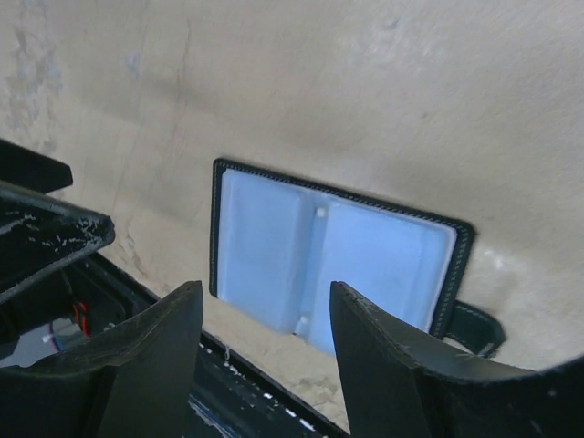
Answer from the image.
camera-nearest of pixel <470, 99> and pixel <186, 101>:
Pixel <470, 99>
pixel <95, 240> distance to camera:
0.160 m
pixel <31, 62> camera distance:
0.348 m
pixel <54, 107> z-depth:
0.346 m
range pixel <39, 187> to pixel <95, 240>:
0.098 m
extra depth of pixel <39, 187> over pixel <374, 391>:
0.142 m
